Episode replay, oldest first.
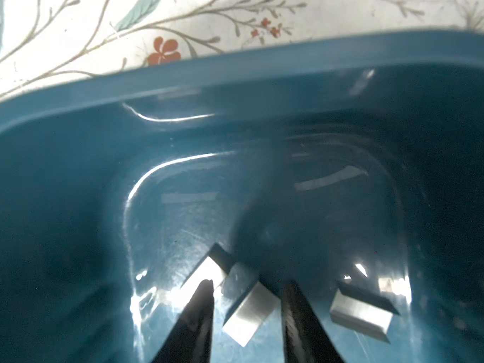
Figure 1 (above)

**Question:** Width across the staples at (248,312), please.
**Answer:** 0.013 meters

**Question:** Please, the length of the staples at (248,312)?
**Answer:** 0.027 meters

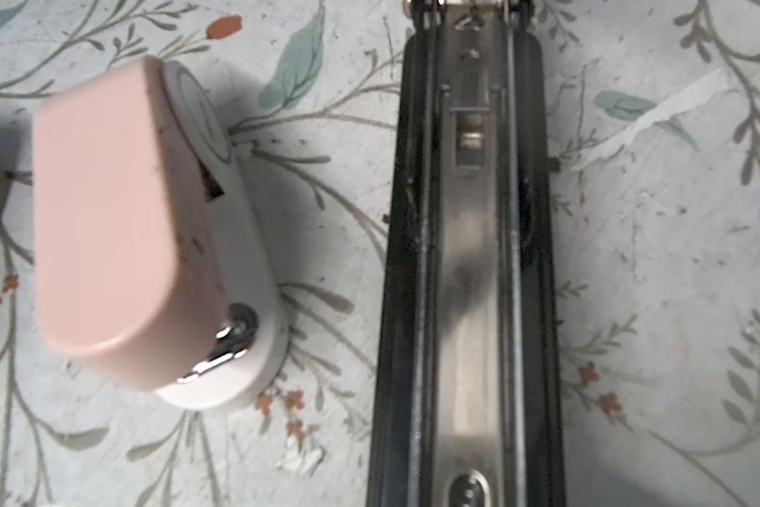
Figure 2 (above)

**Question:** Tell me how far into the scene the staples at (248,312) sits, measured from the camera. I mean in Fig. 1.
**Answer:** 0.108 meters

